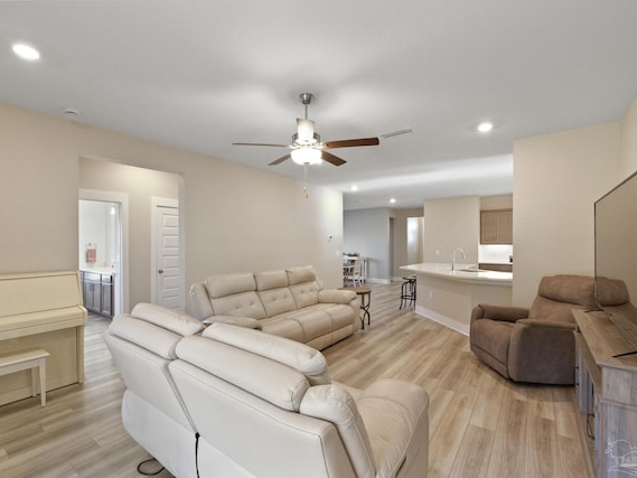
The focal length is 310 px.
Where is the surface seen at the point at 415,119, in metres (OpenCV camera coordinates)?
(0.97, -1.20, 3.13)

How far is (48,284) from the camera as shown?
2.84m

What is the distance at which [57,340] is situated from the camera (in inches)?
117

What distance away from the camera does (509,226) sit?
770 cm

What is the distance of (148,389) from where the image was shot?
67.8 inches

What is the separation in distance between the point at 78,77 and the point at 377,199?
741cm

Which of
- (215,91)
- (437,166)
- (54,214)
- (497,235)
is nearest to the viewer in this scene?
(215,91)

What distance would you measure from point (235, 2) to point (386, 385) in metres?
2.21

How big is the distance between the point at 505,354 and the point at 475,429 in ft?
3.53

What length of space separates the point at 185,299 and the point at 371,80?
349 centimetres

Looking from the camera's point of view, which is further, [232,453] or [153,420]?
[153,420]

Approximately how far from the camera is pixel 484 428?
2.38 m

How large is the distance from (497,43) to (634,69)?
1.20 metres

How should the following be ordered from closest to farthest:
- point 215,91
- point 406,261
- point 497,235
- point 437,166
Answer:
point 215,91
point 437,166
point 497,235
point 406,261

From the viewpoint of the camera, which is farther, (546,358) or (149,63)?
(546,358)

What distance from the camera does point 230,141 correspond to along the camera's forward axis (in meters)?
3.79

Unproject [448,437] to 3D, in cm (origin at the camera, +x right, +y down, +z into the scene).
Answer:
(94, 144, 227)

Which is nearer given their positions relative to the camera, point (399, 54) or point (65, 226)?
point (399, 54)

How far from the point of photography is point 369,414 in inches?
58.7

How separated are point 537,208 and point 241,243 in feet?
13.2

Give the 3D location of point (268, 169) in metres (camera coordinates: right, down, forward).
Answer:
(-0.88, -1.20, 5.30)

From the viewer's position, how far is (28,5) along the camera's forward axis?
5.17 feet

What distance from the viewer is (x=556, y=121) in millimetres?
3210
